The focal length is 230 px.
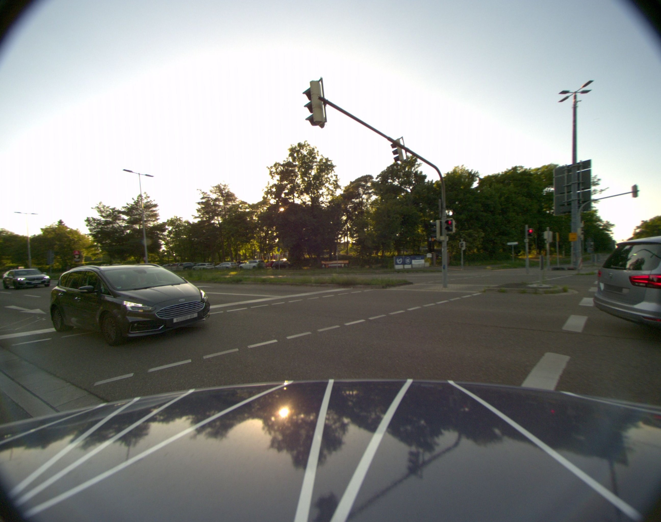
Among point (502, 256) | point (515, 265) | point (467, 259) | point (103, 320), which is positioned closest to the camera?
point (103, 320)

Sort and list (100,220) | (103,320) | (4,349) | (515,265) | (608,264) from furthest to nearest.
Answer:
(100,220), (515,265), (4,349), (103,320), (608,264)

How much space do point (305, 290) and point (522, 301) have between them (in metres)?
8.96

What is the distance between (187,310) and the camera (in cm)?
517

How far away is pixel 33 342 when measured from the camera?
559 cm

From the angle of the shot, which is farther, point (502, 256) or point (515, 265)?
point (502, 256)

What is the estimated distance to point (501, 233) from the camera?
1413 inches

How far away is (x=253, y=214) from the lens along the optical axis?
180 feet

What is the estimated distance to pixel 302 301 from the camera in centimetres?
910

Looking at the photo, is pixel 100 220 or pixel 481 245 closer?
pixel 481 245

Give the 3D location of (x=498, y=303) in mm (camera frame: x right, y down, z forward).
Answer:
(5426, 1283, 7548)

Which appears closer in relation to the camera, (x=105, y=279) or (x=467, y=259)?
(x=105, y=279)

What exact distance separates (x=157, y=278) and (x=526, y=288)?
12.9 metres

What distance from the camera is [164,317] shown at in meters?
4.87

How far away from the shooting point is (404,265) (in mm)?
29550

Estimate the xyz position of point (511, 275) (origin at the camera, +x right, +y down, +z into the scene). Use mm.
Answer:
(12917, 824, 16700)

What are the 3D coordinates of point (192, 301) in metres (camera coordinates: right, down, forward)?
(-3.22, 0.87, 5.36)

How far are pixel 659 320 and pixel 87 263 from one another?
103 metres

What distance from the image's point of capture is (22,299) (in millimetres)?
13495

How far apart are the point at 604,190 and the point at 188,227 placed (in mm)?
94341

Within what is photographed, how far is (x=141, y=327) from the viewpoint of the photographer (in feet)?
14.6

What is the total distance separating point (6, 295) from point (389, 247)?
3614 cm

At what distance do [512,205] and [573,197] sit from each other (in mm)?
20512
